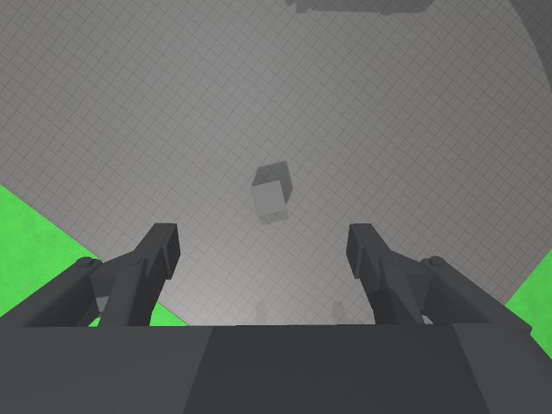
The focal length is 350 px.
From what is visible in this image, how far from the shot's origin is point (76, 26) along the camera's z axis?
1.314 feet

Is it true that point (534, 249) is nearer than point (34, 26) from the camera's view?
No

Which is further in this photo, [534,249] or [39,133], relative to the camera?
[534,249]

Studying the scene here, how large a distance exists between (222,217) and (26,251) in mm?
1264

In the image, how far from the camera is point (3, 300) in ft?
4.332

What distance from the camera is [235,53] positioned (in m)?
0.408

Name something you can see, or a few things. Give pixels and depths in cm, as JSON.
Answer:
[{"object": "block", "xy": [267, 197], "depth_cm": 38.5}]

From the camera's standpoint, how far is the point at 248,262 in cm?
42.3

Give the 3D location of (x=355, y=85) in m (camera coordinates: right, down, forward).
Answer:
(0.096, -0.145, 0.415)

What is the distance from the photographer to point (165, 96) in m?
0.408

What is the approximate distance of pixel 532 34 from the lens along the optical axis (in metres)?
0.419

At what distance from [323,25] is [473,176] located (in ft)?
0.846

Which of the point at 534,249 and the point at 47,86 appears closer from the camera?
the point at 47,86

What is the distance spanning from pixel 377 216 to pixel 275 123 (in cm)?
16.8

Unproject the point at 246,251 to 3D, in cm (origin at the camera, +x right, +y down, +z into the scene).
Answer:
(-3.6, 5.4, 42.2)

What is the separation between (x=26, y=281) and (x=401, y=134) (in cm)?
146.9

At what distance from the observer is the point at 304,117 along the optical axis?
416 millimetres

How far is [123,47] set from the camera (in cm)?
40.4
